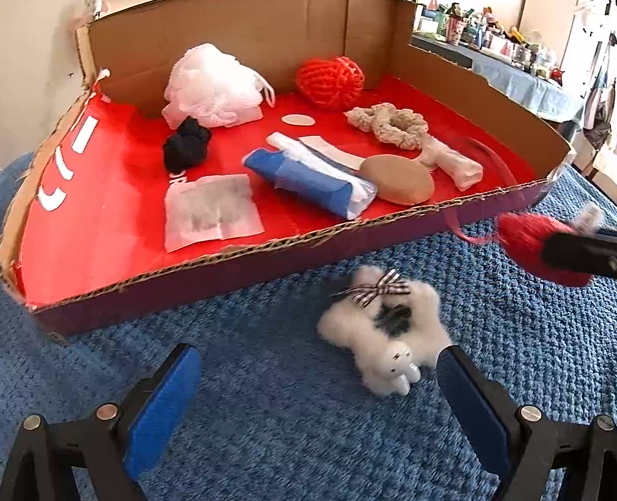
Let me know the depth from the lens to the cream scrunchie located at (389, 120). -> 24.5 centimeters
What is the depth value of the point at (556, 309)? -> 14.6 centimeters
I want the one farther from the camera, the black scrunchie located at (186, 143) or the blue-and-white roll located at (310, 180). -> the black scrunchie
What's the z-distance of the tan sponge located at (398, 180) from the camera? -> 19.7 centimeters
